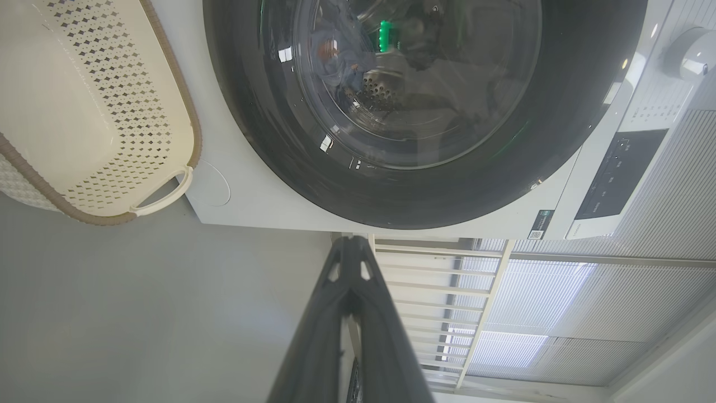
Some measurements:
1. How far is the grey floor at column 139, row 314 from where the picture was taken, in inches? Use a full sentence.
Along the camera's viewing axis, the grey floor at column 139, row 314 is 17.8 inches out.
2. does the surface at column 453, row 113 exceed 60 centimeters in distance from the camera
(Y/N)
N.
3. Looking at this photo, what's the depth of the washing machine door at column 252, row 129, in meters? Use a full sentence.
From the lens, the washing machine door at column 252, row 129 is about 0.372 meters away.
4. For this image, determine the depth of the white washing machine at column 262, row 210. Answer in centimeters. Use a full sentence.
Measured from the camera, the white washing machine at column 262, row 210 is 51.9 centimeters away.
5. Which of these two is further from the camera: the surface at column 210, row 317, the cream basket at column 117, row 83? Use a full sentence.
Between the surface at column 210, row 317 and the cream basket at column 117, row 83, the one lying at greater depth is the surface at column 210, row 317.
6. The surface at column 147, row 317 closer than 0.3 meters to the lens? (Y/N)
N.
